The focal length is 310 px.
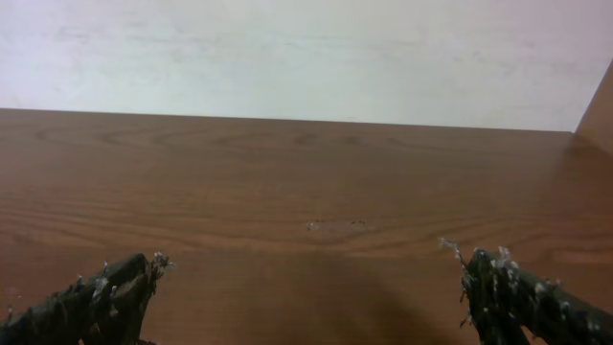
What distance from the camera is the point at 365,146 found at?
53.7 centimetres

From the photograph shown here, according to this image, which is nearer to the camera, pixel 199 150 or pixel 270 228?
pixel 270 228

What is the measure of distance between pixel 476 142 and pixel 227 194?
454 millimetres

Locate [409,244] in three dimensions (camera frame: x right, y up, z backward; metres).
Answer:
(0.116, -0.081, -0.340)

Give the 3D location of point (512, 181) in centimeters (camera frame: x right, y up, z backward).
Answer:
(31.2, -1.6, -46.0)

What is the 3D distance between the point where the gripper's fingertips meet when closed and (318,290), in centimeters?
20.7

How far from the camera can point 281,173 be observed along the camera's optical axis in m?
0.45

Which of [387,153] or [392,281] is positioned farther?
[387,153]

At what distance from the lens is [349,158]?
0.50 metres

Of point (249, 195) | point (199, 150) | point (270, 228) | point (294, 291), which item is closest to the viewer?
point (294, 291)

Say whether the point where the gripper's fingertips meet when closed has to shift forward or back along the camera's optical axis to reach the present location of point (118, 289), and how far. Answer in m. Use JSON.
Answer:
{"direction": "back", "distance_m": 0.017}

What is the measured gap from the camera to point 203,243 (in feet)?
1.08

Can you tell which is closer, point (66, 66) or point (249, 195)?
point (249, 195)

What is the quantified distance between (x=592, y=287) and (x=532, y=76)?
420 millimetres

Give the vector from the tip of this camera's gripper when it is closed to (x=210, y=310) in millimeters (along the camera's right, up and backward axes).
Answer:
(-80, -85, -171)

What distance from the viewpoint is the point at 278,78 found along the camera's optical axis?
57.6 cm

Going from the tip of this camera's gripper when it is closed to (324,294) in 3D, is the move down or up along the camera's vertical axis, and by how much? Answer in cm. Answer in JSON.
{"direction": "down", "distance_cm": 7.8}

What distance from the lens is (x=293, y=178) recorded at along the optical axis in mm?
443

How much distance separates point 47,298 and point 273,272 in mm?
197

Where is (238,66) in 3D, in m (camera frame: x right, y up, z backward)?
(-0.119, 0.190, -0.566)

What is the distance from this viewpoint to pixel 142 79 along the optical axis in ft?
1.90

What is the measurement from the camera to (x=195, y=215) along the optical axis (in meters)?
0.37

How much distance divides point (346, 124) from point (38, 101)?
0.60 meters

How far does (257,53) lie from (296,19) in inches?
3.51

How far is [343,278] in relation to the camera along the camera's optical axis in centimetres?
29.9

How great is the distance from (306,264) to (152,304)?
142 millimetres

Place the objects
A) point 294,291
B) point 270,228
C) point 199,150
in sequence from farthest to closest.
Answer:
1. point 199,150
2. point 270,228
3. point 294,291
